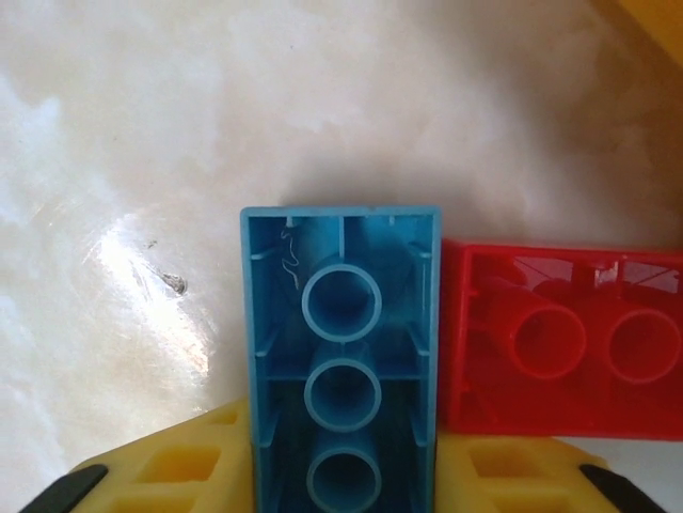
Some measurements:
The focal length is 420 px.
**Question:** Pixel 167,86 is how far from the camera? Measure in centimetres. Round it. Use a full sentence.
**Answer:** The range from the camera to pixel 167,86 is 9 centimeters.

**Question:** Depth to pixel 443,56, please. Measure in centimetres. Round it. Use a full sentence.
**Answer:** The estimated depth of pixel 443,56 from the camera is 8 centimeters.

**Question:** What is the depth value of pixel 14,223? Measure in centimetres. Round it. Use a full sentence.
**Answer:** The distance from the camera to pixel 14,223 is 9 centimeters.

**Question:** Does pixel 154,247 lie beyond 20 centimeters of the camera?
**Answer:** No.

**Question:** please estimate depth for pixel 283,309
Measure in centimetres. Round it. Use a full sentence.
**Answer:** The picture puts pixel 283,309 at a depth of 8 centimeters.

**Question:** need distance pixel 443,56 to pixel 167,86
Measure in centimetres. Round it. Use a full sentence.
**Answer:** Measured point to point, pixel 443,56 and pixel 167,86 are 6 centimeters apart.

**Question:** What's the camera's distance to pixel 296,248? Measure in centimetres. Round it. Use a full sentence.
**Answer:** The distance from the camera to pixel 296,248 comes out to 8 centimeters.

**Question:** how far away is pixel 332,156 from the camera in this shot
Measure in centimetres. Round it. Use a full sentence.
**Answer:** The picture puts pixel 332,156 at a depth of 9 centimeters.

